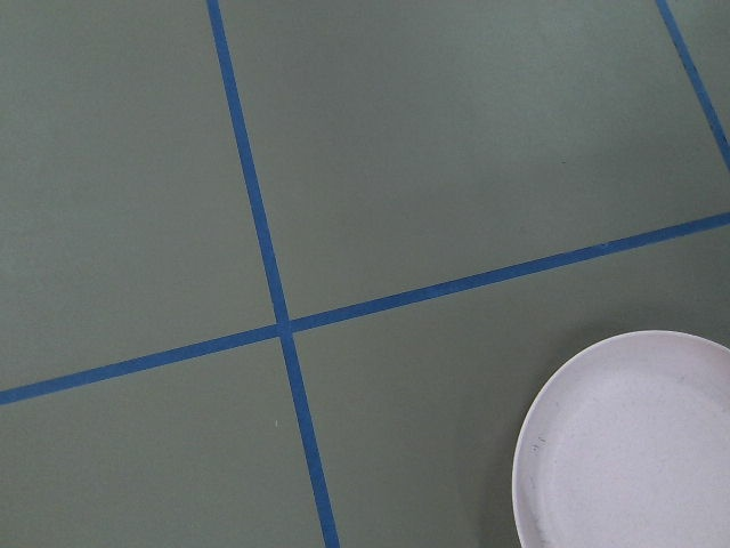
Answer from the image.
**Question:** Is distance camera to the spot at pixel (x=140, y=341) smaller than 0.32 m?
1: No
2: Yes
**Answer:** 1

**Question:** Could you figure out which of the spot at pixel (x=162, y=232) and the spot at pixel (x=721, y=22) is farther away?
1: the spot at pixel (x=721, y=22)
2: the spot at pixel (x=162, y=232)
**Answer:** 1

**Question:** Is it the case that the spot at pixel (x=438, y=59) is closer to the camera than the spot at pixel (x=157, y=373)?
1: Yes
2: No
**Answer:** 2

